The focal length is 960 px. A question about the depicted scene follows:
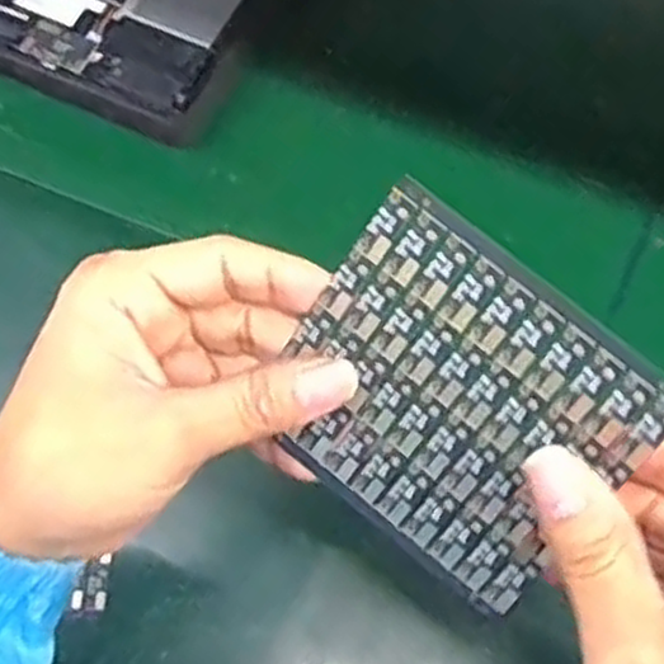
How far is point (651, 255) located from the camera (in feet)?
1.583

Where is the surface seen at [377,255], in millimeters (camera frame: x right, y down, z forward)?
(13, -22, 274)

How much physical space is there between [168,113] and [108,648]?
0.264 metres

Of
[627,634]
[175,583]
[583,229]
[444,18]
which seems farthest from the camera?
[444,18]

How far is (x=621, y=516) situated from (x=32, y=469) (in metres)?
0.159

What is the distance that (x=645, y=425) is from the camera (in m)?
0.257

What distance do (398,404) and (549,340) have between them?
49mm

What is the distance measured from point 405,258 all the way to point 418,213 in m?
0.013

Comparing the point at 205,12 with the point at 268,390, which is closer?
the point at 268,390

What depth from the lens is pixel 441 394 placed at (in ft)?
0.908

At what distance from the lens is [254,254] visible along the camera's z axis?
0.936 feet

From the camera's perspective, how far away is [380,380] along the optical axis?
28.1cm

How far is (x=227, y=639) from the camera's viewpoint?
41.4cm

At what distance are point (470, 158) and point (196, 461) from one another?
0.963 feet

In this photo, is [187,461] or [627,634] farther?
[187,461]

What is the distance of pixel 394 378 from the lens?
0.917ft

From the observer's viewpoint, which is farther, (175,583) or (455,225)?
(175,583)

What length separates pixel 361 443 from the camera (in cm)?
28.8

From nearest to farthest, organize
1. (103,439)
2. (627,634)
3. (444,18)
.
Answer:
1. (627,634)
2. (103,439)
3. (444,18)

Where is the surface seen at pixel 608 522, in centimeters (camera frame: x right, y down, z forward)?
(7.1, 4.9, 24.1)

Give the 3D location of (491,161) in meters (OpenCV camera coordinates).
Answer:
(0.084, -0.089, 0.506)

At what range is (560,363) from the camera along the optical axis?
263 mm

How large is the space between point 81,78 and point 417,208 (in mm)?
298
